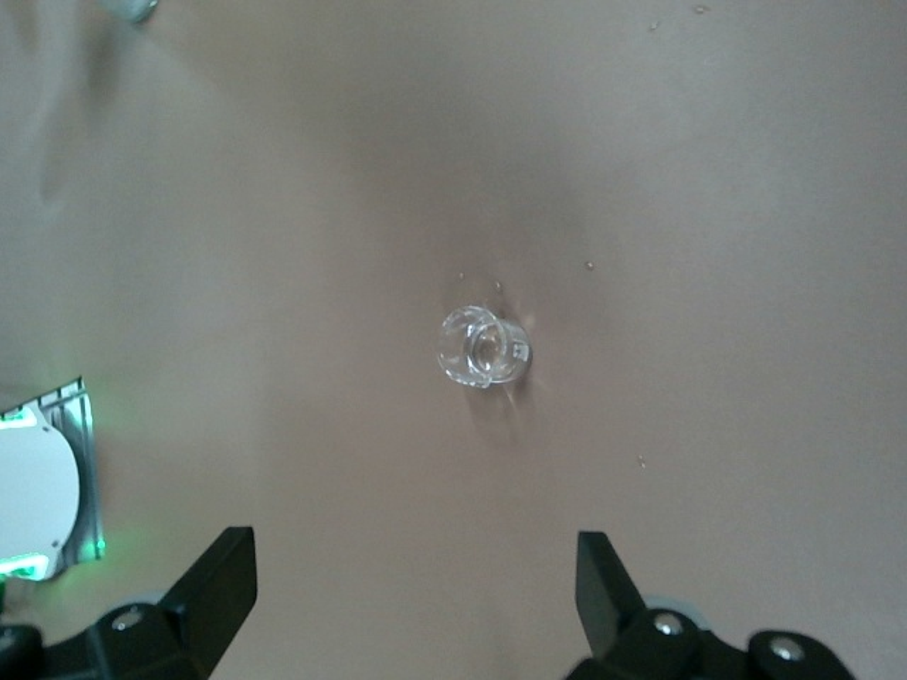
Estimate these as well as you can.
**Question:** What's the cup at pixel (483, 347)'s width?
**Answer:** 7.0cm

